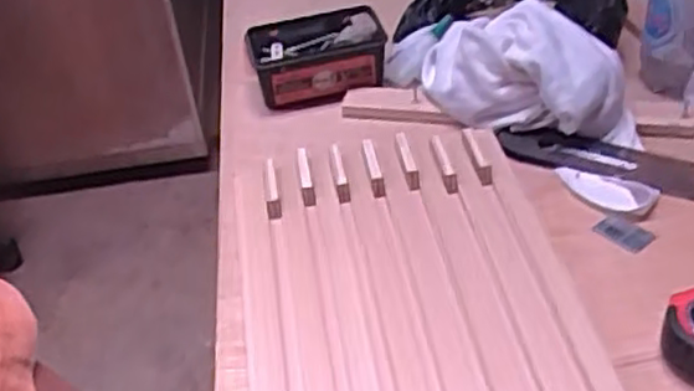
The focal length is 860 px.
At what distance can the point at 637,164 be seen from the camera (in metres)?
0.788

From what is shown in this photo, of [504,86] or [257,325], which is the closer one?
[257,325]

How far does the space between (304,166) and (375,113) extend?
0.448 feet

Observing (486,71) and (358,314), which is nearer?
(358,314)

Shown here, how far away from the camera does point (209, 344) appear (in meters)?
1.775

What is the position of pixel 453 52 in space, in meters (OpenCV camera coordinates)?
(0.106, -0.144, 0.867)

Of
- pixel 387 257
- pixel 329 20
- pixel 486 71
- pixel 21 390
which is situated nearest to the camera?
pixel 21 390

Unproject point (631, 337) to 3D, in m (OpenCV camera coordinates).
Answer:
(0.204, 0.102, 0.635)

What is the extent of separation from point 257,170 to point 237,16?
0.563 m

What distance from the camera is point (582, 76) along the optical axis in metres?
0.784

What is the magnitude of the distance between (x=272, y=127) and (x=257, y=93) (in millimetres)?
58

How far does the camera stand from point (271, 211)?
0.758 m

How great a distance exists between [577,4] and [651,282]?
0.331m

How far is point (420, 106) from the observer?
88.6 centimetres

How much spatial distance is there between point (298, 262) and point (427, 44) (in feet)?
1.073

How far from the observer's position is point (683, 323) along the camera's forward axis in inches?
24.08

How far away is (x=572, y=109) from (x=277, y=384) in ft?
1.224

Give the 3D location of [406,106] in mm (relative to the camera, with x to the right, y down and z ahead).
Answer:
(60, -93, 888)

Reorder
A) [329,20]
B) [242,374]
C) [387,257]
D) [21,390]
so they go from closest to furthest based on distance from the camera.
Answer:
1. [21,390]
2. [242,374]
3. [387,257]
4. [329,20]

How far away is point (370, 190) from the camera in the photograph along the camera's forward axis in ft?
2.510

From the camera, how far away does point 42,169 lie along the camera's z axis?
2233 millimetres

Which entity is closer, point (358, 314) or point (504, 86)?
point (358, 314)

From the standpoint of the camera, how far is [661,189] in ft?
2.502
